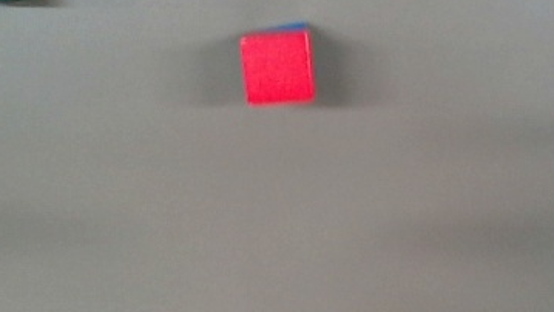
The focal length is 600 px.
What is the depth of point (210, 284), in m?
0.591
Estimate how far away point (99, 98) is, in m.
0.529
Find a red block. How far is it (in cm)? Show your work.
Position in the image: (277, 57)
Opposite edges: (274, 29), (281, 103)
Span in pixels = sqrt((281 - 274)^2 + (103 - 29)^2) = 74 px
Physical span ≈ 5.3 cm
Distance = focal length * physical span / span in pixels = 600 * 5.3 / 74 = 43.0 cm
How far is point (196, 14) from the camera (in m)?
0.508
